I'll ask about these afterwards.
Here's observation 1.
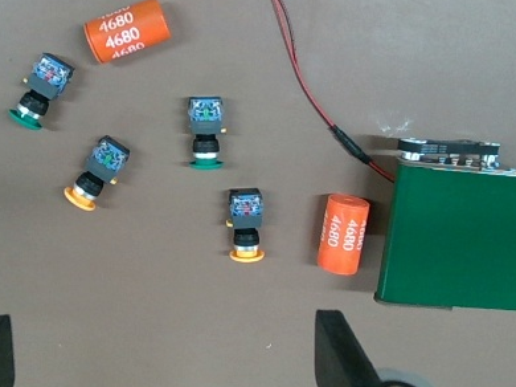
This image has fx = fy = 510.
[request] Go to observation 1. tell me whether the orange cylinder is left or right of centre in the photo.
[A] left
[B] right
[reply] [A] left
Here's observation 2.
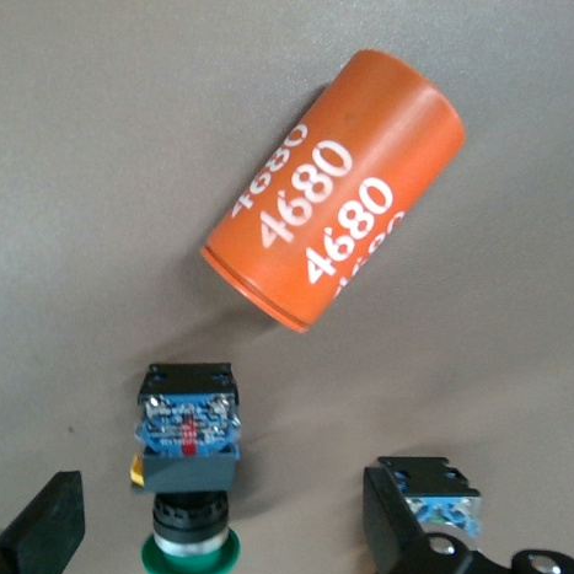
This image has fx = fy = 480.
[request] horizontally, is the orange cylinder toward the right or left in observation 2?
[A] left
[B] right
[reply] [B] right
